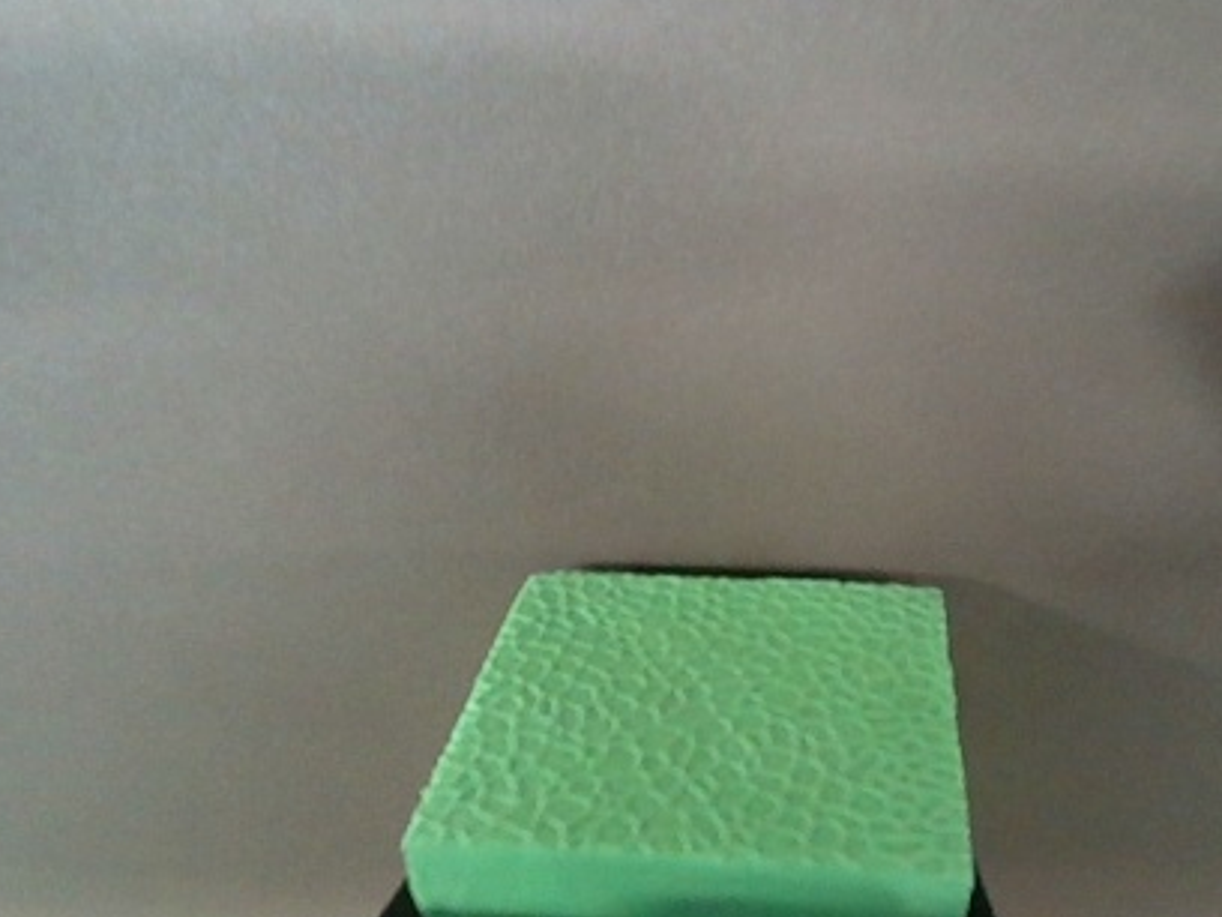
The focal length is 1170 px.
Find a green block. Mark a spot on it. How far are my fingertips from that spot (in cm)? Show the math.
Where the fingertips would meet: pixel (703, 910), depth ≈ 16.4 cm
Green block: pixel (690, 846), depth ≈ 12.1 cm
Ahead = object depth - fingertip depth = 12.1 - 16.4 = -4.3 cm
Right of the fingertips ≈ 0.1 cm
Down from the fingertips ≈ -2.3 cm
Distance = √(ahead² + right² + down²) = √((-4.3)² + 0.1² + (-2.3)²) = 4.9 cm
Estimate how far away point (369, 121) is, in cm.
15.7
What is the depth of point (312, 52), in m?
0.154
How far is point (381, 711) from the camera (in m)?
0.193
